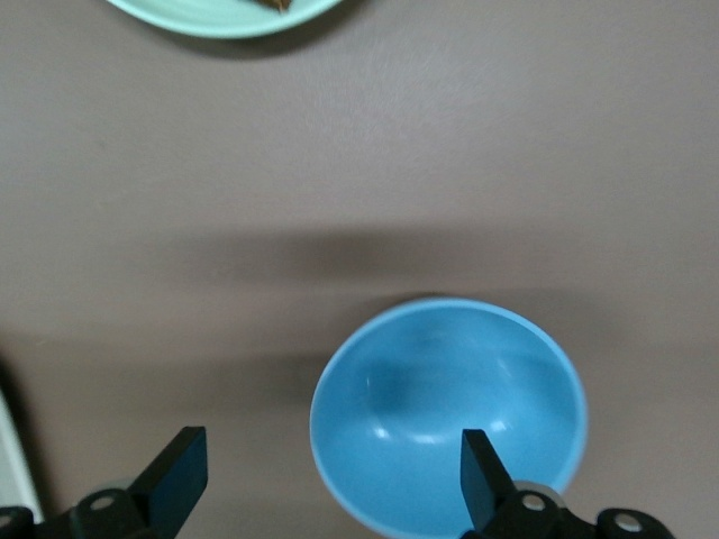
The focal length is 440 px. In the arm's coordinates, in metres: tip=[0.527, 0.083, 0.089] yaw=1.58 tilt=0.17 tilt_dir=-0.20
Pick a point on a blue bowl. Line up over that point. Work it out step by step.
Blue bowl: at (449, 450)
Spot straight below the gripper: (346, 368)
Gap right in the picture ≈ 0.058 m
Gap up in the picture ≈ -0.068 m
Picture right, in the arm's axes = (cos(yaw), sin(yaw)) = (cos(1.58), sin(1.58)) = (-0.009, 1.000)
Picture up, in the arm's axes = (-sin(yaw), cos(yaw)) = (-1.000, -0.009)
Move = gap right × picture right + gap up × picture up = 0.058 × (-0.009, 1.000) + (-0.068) × (-1.000, -0.009) = (0.067, 0.059) m
Target = tip + move = (0.527, 0.083) + (0.067, 0.059) = (0.594, 0.142) m
Length of the move = √(0.067² + 0.059²) = 0.089 m
Lined up to begin with (within 0.02 m)? 0.089 ≥ 0.02, so no
